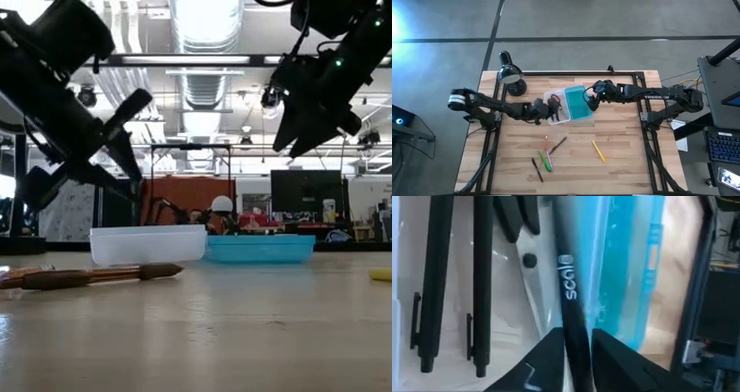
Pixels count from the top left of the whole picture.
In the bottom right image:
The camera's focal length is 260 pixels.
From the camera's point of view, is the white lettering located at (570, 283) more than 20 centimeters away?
Nope.
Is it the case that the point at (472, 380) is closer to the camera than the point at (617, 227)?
Yep.
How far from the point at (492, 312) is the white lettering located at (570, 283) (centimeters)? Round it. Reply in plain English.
roughly 9 centimeters
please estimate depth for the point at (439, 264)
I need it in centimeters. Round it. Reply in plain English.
Its depth is about 13 centimeters.
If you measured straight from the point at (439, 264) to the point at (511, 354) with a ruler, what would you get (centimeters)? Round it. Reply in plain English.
approx 9 centimeters
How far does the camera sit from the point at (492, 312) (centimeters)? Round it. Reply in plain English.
Close to 17 centimeters.
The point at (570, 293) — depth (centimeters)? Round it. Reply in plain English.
About 10 centimeters.
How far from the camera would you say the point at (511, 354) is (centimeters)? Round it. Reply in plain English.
Estimated at 19 centimeters.
